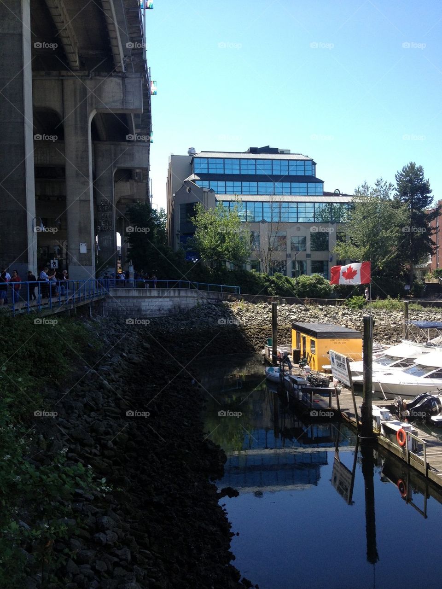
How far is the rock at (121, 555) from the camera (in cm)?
822.7
